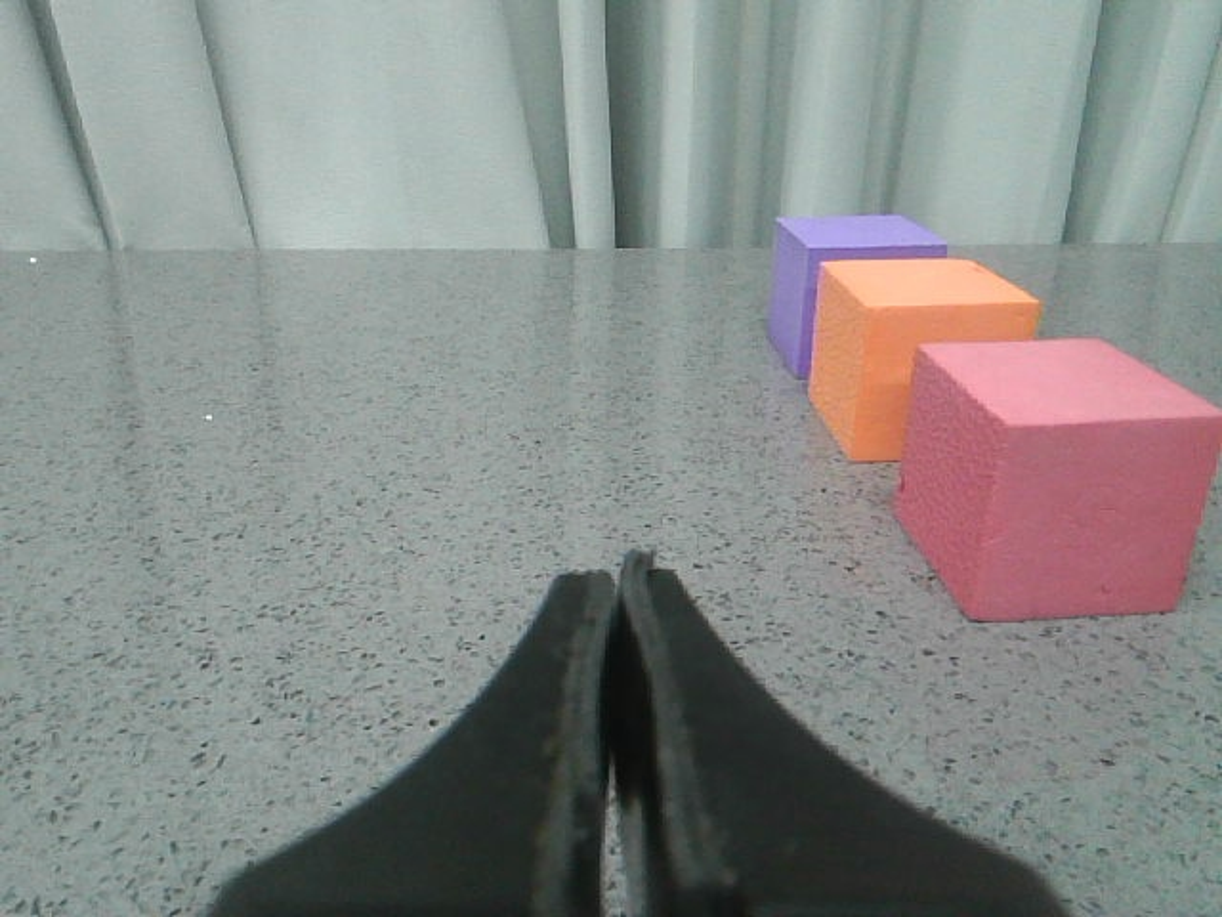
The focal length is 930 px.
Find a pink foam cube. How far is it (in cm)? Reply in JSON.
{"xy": [1058, 463], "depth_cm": 23.5}
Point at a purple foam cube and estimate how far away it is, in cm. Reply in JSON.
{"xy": [808, 239], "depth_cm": 41.0}
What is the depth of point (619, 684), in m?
0.106
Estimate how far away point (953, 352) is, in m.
0.278
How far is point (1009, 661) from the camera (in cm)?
24.0
